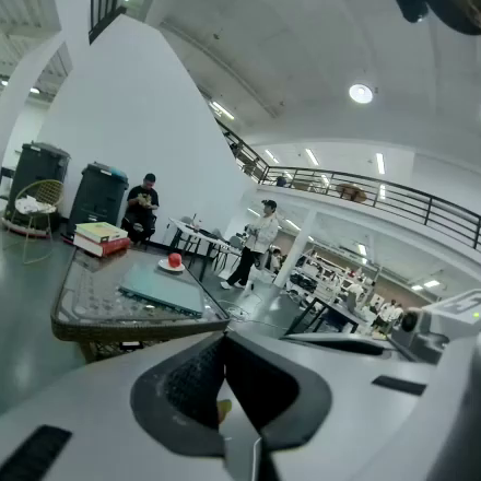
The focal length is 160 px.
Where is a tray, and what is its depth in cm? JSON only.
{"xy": [162, 291], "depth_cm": 63.5}
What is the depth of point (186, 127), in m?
2.486
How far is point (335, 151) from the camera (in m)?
3.873
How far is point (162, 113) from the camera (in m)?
2.172
